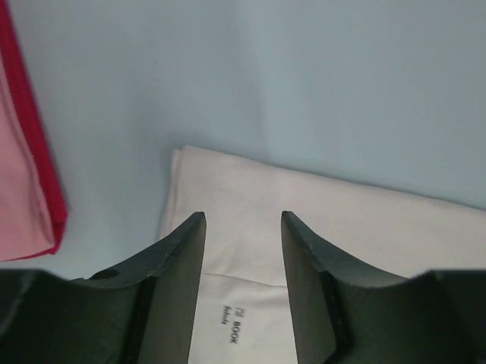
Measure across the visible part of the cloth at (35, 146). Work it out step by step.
True size ≈ 17.2 cm
Opposite edges: (12, 23), (56, 250)
Size in pixels = √((56 - 12)² + (250 - 23)²) = 231 px
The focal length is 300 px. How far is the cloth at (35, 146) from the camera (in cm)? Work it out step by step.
Distance = focal length · true size / size in pixels = 300 · 17.2 / 231 = 22.3 cm
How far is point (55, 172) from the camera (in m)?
0.23
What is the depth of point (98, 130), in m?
0.23
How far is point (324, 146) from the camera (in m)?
0.24
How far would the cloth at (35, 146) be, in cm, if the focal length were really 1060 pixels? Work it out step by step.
Distance = focal length · true size / size in pixels = 1060 · 17.2 / 231 = 78.9 cm
